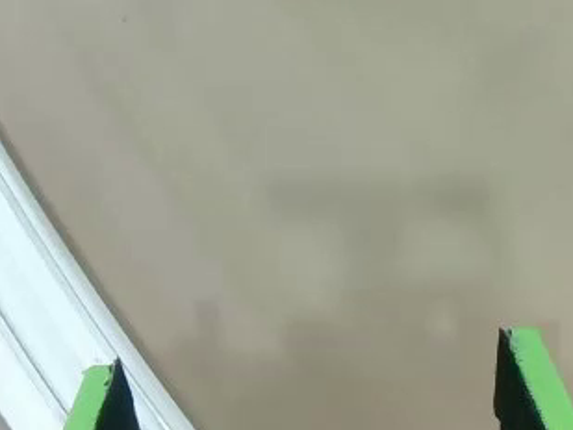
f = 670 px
Operator: Compare the depth of the point at (325, 102) and the point at (523, 417); which is closer to the camera?
1) the point at (523, 417) 2) the point at (325, 102)
Robot: 1
